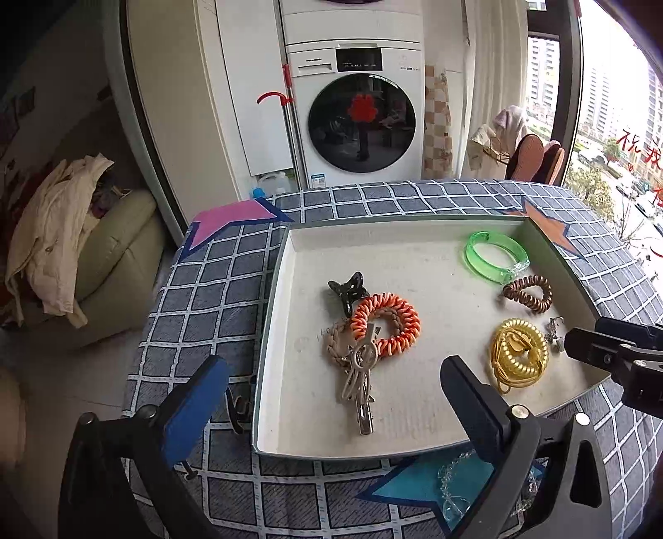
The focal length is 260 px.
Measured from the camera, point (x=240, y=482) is 125 mm away.
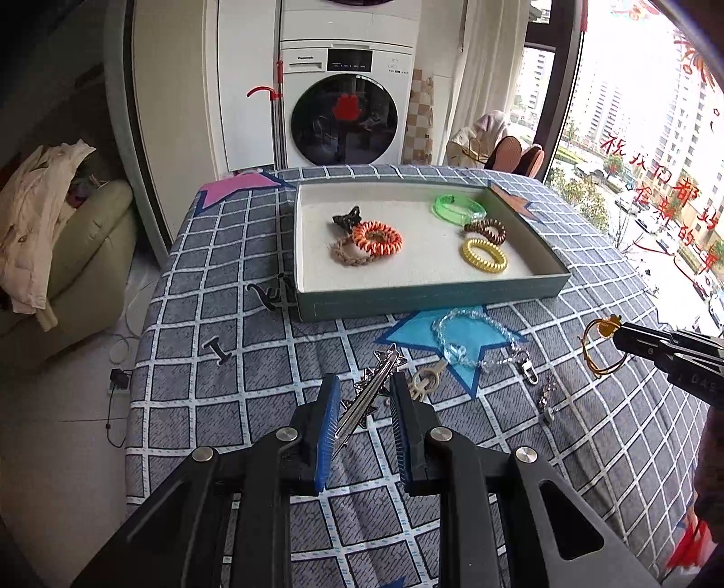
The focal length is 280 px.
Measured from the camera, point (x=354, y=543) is 121 mm away.
